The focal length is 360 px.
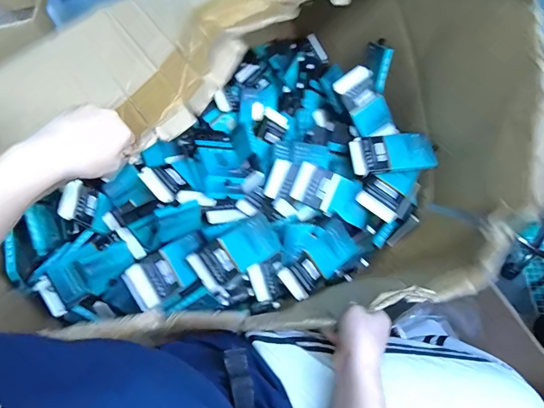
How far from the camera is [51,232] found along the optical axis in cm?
66.8

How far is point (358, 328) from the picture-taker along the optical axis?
1.329 ft

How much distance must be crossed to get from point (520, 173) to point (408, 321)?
1.501 ft

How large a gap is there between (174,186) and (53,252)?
0.876 ft

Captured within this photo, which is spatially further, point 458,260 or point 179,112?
point 458,260

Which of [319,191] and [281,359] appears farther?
[319,191]

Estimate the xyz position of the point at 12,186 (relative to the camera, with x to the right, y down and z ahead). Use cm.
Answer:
(-24.0, -1.6, 33.8)

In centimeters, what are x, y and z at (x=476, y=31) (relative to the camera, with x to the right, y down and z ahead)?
(34.3, -29.0, 61.2)

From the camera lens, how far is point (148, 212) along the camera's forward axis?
677 millimetres

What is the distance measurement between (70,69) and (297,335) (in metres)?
0.55

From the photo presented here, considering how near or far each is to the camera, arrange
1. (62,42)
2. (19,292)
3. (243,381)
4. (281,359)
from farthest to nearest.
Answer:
(19,292) > (62,42) > (281,359) > (243,381)

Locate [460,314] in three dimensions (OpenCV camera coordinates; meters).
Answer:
(0.433, 0.255, 0.839)

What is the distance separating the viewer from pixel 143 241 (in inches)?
27.19

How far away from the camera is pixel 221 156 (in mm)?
722

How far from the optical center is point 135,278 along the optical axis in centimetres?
59.6

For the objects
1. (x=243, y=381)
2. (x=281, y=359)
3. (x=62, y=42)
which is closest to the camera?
(x=243, y=381)

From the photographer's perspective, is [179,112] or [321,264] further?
[321,264]

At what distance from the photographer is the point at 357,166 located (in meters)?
0.70

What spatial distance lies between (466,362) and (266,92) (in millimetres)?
631

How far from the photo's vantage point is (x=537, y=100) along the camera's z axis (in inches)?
19.32

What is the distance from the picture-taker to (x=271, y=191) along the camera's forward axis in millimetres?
692

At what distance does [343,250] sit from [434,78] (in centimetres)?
37.8

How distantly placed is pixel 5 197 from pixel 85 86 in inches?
14.40
